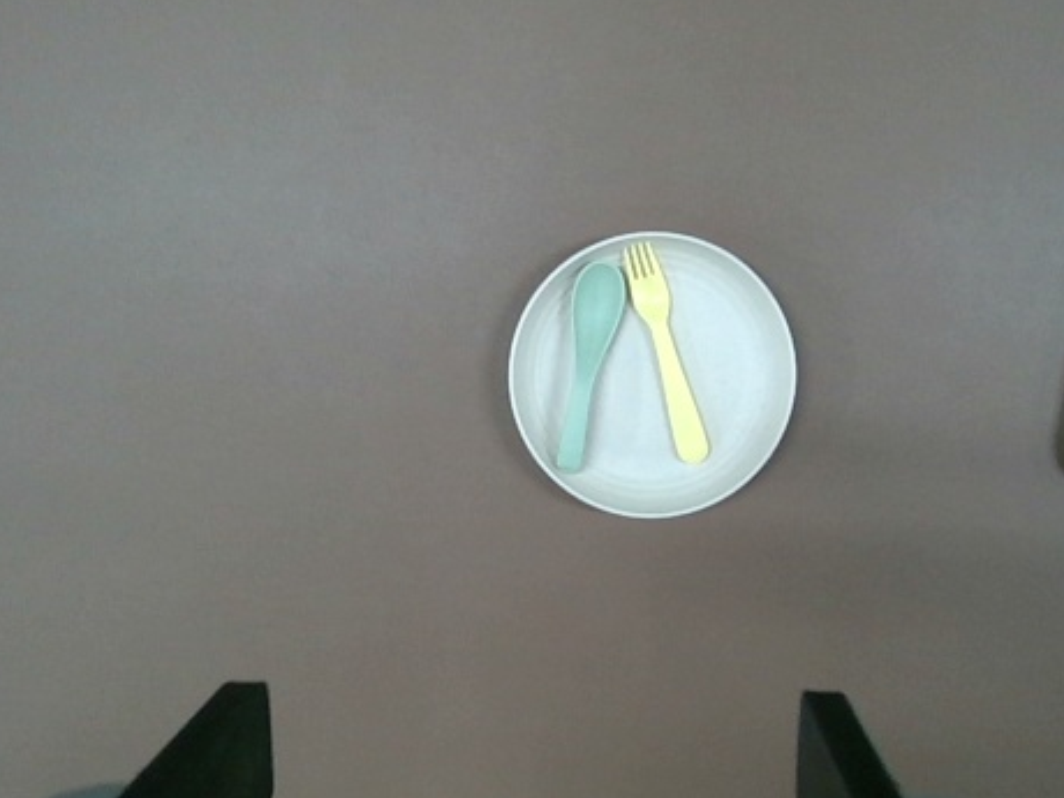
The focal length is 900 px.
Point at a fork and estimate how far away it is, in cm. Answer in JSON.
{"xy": [644, 271], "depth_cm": 62.7}
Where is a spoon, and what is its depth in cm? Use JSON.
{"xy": [597, 301], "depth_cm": 62.3}
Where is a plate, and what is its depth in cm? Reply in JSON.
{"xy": [732, 334], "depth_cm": 63.9}
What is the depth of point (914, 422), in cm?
65.1
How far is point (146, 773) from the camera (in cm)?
12.1
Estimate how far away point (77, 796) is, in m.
0.667
